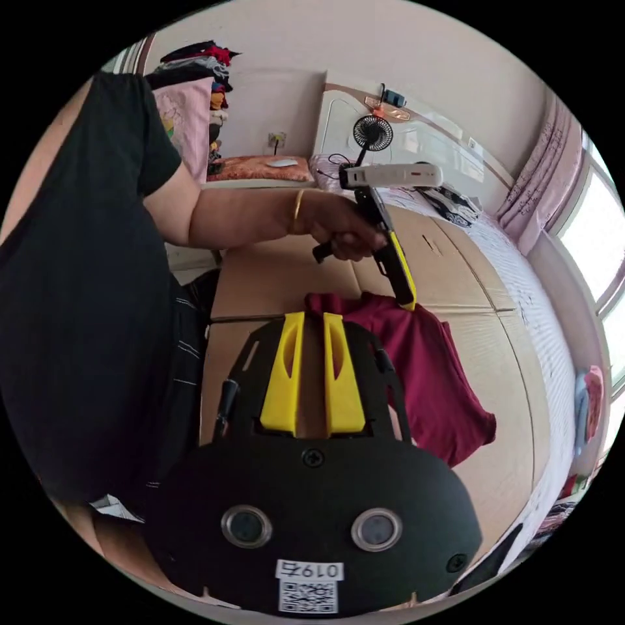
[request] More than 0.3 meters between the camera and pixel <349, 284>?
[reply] Yep
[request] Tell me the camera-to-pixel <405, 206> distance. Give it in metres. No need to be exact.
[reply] 0.80 meters
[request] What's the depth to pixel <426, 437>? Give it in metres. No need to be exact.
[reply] 0.23 meters
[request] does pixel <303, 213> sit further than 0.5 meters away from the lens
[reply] Nope
